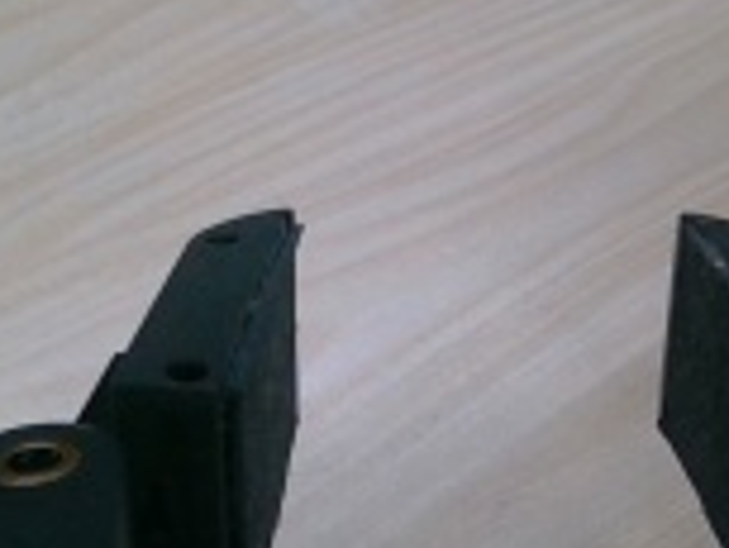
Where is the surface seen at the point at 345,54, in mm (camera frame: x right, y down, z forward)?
(-5, -65, 309)

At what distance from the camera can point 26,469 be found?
76 millimetres

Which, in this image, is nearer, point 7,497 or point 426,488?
point 7,497

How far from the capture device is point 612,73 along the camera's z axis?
0.319 m

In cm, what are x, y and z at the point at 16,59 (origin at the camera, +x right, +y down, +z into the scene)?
(-9.6, -5.9, 29.3)

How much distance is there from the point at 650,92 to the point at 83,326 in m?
0.182

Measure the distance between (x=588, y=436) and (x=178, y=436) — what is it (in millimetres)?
173

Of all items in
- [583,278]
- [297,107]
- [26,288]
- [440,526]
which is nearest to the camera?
[440,526]

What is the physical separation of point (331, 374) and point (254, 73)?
103 mm

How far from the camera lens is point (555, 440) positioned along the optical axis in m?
0.236

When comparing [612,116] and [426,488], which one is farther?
[612,116]

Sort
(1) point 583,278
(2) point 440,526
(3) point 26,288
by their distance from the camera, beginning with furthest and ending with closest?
1. (1) point 583,278
2. (3) point 26,288
3. (2) point 440,526

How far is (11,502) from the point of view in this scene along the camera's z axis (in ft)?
0.233

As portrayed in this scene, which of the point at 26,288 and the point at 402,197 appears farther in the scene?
the point at 402,197

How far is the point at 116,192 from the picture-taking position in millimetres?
267

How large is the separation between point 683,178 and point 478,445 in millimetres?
111

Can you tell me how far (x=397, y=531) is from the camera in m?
0.219

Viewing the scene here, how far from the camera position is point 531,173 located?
11.36 inches

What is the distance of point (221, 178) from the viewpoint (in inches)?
10.80

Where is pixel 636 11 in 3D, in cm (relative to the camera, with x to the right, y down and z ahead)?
(9.0, -8.6, 33.9)

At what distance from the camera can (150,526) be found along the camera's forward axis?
0.272 feet

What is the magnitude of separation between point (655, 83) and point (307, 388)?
15.7 centimetres

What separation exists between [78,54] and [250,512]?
23.7cm
